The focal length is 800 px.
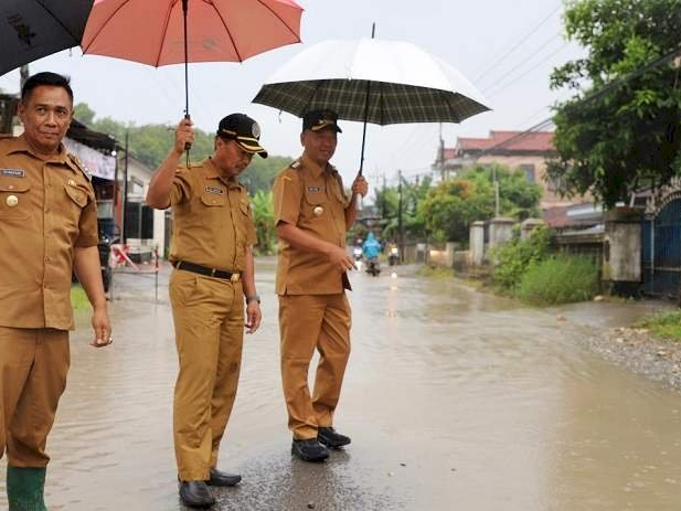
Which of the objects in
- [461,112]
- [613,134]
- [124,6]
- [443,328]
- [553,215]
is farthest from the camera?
[553,215]

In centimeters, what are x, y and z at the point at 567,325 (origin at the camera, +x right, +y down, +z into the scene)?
(333, 102, 1179)

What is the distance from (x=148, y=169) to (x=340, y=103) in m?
34.6

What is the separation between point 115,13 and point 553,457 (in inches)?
132

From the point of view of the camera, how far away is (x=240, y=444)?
4836mm

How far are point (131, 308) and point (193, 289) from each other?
397 inches

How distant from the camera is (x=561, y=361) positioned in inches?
326

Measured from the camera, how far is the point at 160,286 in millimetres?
19260

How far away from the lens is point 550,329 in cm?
1121

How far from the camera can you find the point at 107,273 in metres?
14.4

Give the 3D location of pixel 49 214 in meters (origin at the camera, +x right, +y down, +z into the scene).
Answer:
(-1.10, -0.15, 2.99)

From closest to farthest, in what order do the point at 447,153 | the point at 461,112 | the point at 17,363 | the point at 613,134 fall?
the point at 17,363, the point at 461,112, the point at 613,134, the point at 447,153

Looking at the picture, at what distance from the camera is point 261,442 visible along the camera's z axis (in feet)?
16.1

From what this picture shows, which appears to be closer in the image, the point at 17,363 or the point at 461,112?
the point at 17,363

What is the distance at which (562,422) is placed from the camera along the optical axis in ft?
18.2

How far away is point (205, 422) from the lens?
374 centimetres

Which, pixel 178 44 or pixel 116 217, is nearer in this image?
pixel 178 44

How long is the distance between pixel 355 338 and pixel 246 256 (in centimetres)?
623

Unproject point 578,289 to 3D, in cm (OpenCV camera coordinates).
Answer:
(454, 65, 1531)

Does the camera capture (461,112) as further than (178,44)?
Yes

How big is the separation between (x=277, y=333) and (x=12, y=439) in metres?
7.39

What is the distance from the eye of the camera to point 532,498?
153 inches

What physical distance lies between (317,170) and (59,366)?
2043 mm
